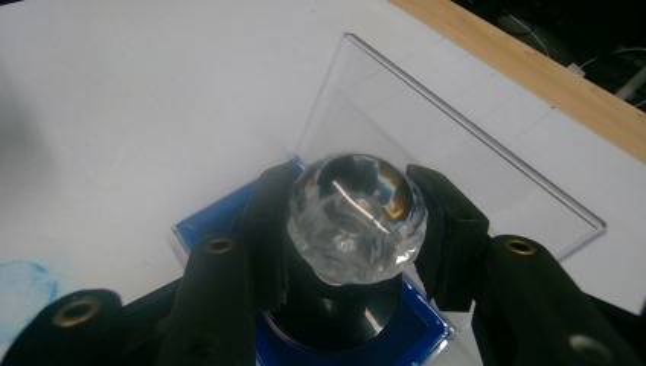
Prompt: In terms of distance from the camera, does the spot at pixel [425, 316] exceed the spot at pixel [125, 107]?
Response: Nope.

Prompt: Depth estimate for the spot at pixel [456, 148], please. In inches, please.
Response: 9.8

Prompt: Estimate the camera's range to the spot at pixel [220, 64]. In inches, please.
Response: 11.2

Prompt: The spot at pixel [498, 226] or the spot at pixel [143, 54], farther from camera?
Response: spot at pixel [143, 54]

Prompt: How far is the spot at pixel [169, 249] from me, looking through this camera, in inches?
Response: 7.6

